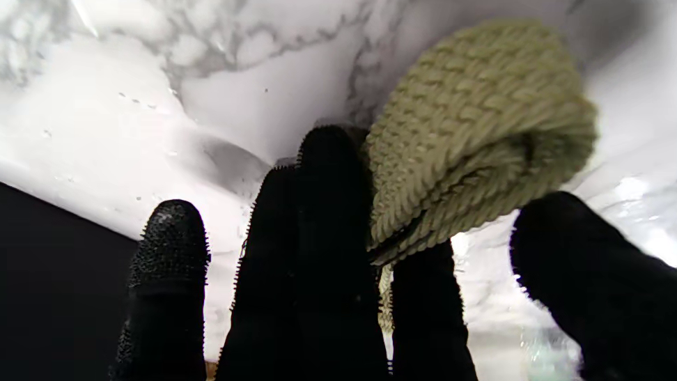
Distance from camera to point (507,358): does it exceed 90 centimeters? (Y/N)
N
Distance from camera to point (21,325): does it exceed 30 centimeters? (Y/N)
N
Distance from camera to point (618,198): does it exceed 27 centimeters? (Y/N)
N
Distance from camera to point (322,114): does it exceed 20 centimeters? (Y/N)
N
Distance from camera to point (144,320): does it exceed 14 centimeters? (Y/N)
N
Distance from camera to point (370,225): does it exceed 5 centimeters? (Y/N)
Y
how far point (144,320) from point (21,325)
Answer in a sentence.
The real-world distance between point (144,320) and point (21,325) is approximately 9.4 centimeters.
